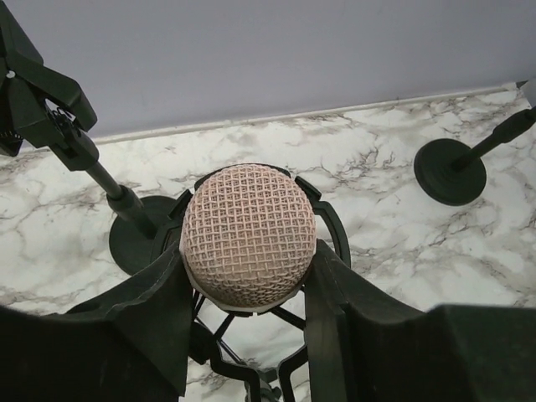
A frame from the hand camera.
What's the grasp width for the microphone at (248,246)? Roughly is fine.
5 centimetres

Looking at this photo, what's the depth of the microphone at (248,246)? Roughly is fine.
11 centimetres

